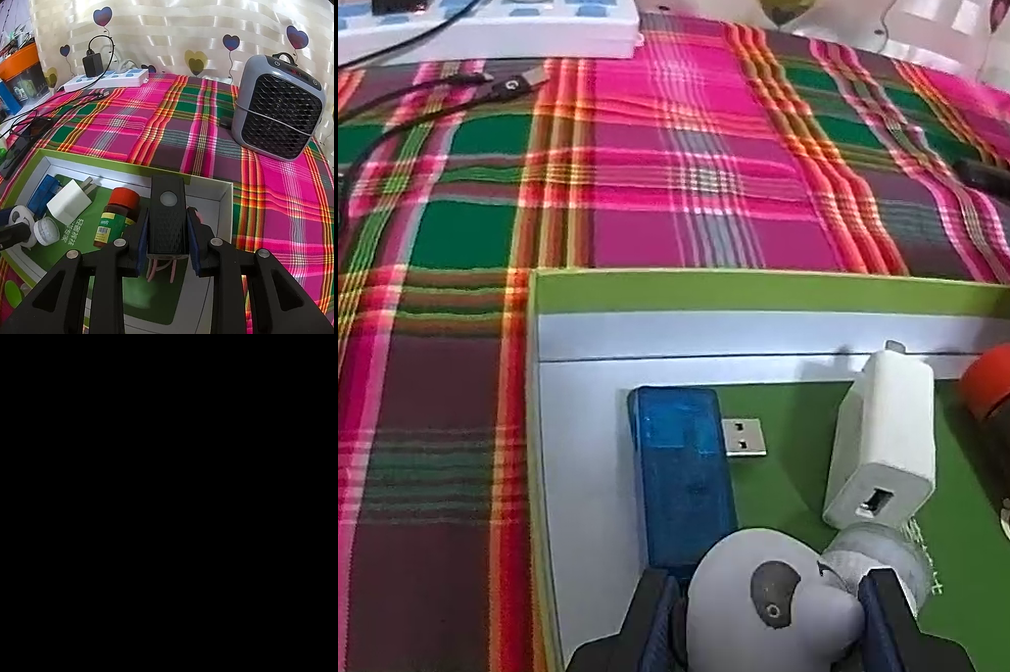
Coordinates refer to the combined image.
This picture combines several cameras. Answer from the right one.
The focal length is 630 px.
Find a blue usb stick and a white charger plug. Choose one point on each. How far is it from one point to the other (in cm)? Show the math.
Blue usb stick: pixel (684, 468), depth ≈ 14.9 cm
White charger plug: pixel (883, 448), depth ≈ 14.5 cm
Offset in the image plane ≈ 4.7 cm
Depth offset = 14.9 - 14.5 = 0.4 cm
Distance = √(offset in the image plane² + depth offset²) = √(4.7² + 0.4²) = 4.7 cm
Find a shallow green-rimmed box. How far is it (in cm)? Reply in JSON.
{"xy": [764, 289], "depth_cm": 17.6}
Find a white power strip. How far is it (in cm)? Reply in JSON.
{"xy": [453, 39], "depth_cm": 28.3}
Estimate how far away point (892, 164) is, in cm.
31.6
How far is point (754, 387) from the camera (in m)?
0.19
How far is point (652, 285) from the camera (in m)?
0.17
